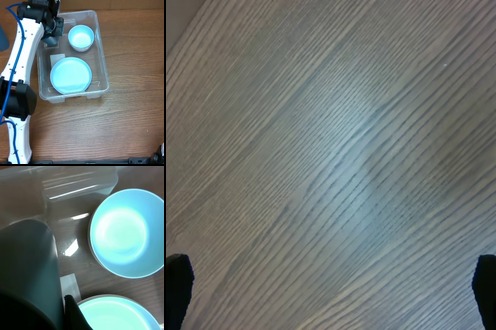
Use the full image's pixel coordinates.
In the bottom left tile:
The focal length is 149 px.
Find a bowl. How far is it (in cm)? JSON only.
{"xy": [133, 232], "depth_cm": 24.4}
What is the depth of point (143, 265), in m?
0.227
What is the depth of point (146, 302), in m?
0.273
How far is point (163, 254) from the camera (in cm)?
21.6
